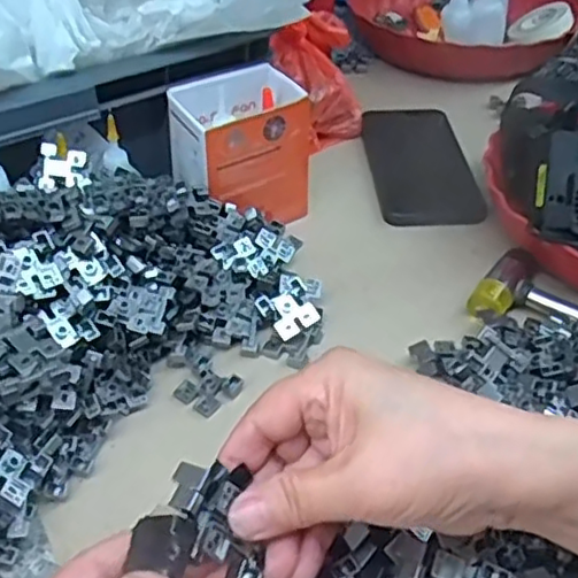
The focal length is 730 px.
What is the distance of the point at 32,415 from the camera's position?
0.369 m

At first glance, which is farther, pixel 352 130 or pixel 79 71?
pixel 352 130

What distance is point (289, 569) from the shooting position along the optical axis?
273mm

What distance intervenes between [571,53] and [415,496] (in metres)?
0.697

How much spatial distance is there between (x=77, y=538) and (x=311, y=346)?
0.178 metres

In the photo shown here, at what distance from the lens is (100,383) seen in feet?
1.346

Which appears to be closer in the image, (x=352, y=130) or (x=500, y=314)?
(x=500, y=314)

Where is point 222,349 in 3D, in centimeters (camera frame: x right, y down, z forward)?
(-4.2, 3.8, 45.2)

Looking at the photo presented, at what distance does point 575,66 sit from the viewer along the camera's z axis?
762 millimetres

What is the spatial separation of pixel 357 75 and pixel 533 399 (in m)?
0.470

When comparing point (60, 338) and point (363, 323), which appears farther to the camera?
point (363, 323)

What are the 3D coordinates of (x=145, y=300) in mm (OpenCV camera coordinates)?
(-86, 7, 431)

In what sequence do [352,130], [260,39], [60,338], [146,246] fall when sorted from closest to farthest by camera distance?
1. [60,338]
2. [146,246]
3. [260,39]
4. [352,130]

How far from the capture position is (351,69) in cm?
76.1

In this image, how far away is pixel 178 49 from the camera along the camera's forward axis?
507 mm

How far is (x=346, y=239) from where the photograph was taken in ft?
1.784

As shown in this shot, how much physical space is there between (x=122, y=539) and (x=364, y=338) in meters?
0.244

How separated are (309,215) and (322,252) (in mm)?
49

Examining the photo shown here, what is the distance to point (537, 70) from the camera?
748mm

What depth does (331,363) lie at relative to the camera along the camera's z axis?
0.277 meters

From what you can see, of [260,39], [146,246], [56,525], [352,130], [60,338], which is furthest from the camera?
[352,130]

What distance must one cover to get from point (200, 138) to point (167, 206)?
0.055 meters

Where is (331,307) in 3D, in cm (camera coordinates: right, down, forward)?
(2.8, 1.2, 47.7)
